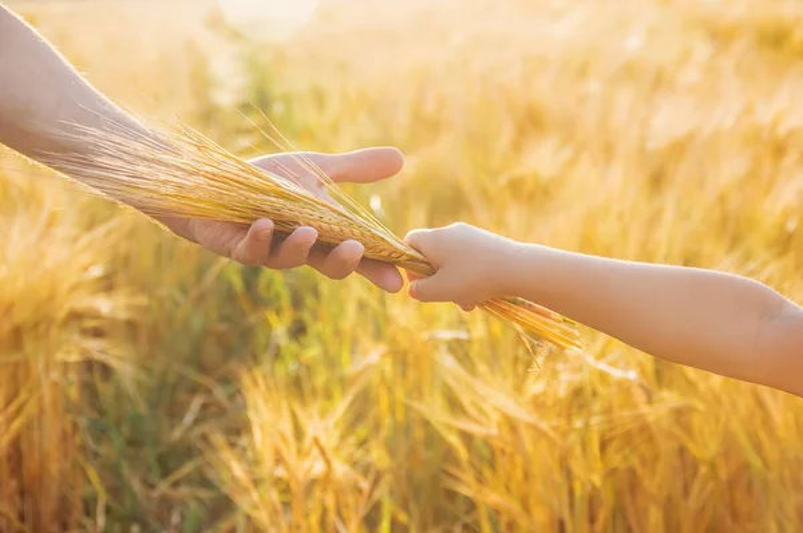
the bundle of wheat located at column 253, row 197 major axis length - 390 millimetres
